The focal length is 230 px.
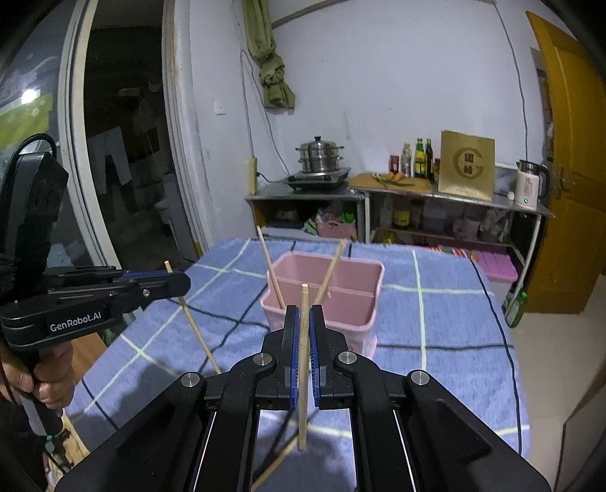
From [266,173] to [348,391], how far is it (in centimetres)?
163.1

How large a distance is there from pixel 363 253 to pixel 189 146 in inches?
41.94

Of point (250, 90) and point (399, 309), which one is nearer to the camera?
point (399, 309)

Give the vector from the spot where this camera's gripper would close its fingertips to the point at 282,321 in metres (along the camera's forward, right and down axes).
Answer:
(0.161, -0.025, 0.050)

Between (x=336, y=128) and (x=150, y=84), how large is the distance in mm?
1938

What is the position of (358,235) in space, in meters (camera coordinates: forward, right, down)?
(1.281, 0.319, -0.103)

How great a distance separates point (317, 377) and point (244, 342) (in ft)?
1.105

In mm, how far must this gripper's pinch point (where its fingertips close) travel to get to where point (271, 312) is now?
170

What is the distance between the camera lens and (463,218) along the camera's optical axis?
1.220 metres

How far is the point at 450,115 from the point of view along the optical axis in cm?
105.2

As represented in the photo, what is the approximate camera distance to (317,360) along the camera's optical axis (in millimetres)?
78

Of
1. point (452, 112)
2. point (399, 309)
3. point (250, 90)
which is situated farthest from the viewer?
point (250, 90)

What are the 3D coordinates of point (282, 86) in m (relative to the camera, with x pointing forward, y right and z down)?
(1.369, -0.137, -1.215)

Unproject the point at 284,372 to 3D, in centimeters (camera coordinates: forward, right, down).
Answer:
(7.3, -0.6, 4.1)

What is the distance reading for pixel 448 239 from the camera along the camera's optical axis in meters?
1.290

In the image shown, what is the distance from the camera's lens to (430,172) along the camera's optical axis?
1252 millimetres

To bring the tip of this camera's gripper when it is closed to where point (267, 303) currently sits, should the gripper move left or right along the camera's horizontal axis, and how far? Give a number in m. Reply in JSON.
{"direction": "left", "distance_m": 0.048}

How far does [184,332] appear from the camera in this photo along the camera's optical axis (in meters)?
0.400

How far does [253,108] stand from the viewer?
131.4 cm

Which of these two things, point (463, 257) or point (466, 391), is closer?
point (466, 391)

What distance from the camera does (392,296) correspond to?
1.417 ft

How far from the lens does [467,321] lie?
12.96 inches

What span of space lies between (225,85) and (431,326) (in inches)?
59.27

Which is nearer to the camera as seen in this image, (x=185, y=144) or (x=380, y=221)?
(x=185, y=144)

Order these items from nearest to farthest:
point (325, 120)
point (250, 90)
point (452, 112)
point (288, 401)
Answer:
point (288, 401) → point (452, 112) → point (250, 90) → point (325, 120)

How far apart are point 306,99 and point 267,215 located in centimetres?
91.0

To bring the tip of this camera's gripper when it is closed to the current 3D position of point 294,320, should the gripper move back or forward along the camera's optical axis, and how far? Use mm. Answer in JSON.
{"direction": "back", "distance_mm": 25}
